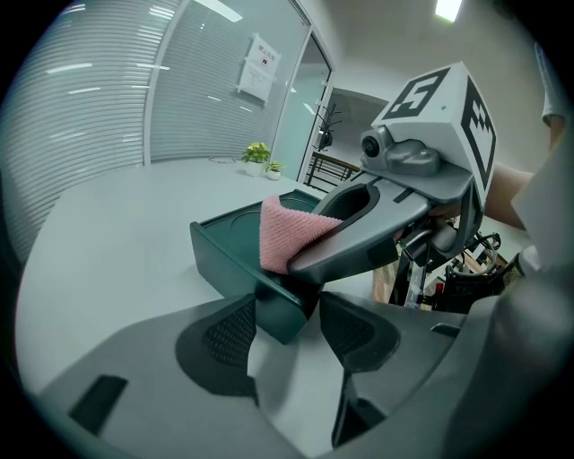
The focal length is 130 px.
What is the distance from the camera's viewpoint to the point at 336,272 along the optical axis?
0.312 ft

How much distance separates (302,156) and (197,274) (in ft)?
7.281

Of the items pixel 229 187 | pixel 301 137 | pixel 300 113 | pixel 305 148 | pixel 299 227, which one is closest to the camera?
pixel 299 227

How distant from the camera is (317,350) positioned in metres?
0.109

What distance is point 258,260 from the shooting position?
0.115 metres

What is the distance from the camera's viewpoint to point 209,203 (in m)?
0.294

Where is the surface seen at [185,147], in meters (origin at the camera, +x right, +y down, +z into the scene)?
(-0.575, -0.460, 0.591)

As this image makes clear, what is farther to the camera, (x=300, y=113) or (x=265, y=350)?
(x=300, y=113)

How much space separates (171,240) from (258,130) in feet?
3.793

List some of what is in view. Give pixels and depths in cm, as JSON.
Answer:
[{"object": "cloth", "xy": [287, 232], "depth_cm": 10.0}]

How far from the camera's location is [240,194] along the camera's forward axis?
38.5 centimetres

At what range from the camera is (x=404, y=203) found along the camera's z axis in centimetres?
7.1

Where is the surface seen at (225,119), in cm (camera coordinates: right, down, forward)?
(-39.8, -70.9, 69.4)

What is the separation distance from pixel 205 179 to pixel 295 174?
6.140 ft

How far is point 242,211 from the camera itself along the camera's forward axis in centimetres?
17.5

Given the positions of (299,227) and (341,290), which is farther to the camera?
(341,290)

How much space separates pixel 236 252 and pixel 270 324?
0.071m

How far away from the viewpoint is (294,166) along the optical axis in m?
1.936
